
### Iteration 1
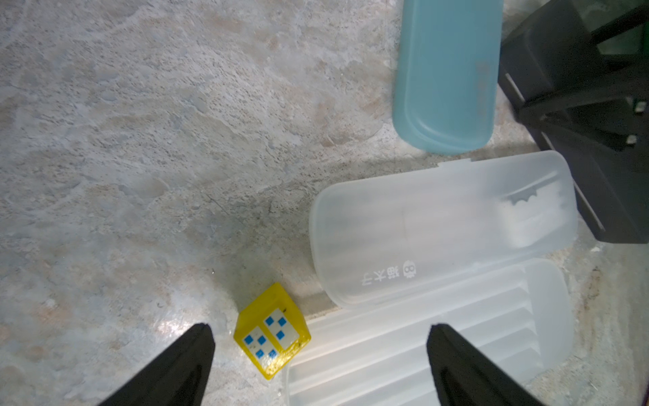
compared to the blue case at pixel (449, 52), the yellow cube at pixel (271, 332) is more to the left in this shot.

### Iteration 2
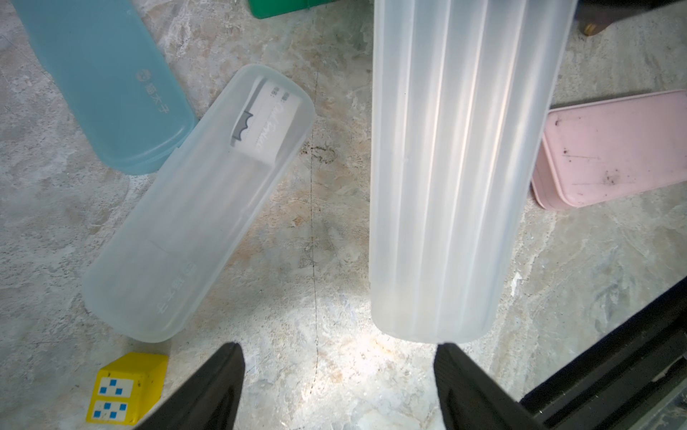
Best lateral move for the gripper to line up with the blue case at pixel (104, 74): left.
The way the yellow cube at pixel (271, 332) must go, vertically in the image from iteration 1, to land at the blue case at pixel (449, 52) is up.
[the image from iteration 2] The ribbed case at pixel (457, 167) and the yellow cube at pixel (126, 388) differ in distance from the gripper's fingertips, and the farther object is the yellow cube.
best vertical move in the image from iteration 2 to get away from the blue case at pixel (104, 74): down
